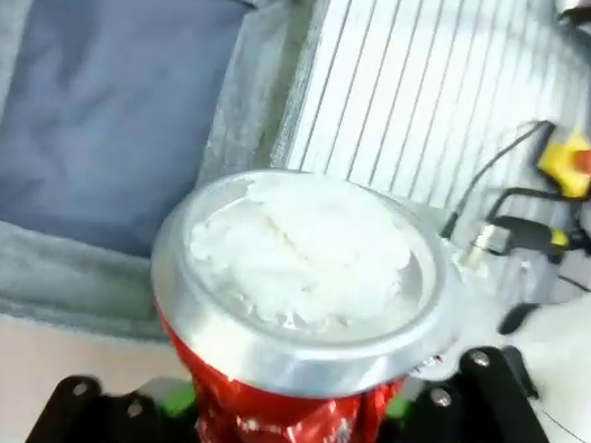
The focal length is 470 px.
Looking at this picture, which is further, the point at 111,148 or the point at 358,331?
the point at 111,148

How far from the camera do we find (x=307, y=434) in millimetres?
96

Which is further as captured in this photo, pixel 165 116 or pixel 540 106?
pixel 540 106

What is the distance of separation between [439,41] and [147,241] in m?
0.430

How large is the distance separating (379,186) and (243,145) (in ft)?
0.816

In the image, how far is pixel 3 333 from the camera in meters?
0.324

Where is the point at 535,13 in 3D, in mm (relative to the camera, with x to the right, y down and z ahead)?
(359, -301, 590)

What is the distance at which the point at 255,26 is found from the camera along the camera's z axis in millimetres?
333

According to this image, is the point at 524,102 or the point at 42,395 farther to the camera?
the point at 524,102

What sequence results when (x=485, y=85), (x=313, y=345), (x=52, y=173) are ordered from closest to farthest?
(x=313, y=345) < (x=52, y=173) < (x=485, y=85)

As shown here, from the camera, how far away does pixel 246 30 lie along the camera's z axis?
13.14 inches

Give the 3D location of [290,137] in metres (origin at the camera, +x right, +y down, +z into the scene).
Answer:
(-0.002, -0.051, 0.288)

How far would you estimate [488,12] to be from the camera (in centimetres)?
56.3

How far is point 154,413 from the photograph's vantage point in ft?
0.332

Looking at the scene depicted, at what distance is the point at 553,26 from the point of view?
0.604m

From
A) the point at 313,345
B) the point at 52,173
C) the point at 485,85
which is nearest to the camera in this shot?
the point at 313,345

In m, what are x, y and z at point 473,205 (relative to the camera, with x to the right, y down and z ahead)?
(0.239, -0.020, 0.604)

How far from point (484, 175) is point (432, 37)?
7.73 inches

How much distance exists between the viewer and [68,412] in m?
0.097

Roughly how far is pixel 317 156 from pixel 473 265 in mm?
217

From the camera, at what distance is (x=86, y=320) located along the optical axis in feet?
0.930

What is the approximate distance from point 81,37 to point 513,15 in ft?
1.848

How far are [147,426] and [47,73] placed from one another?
28.8cm
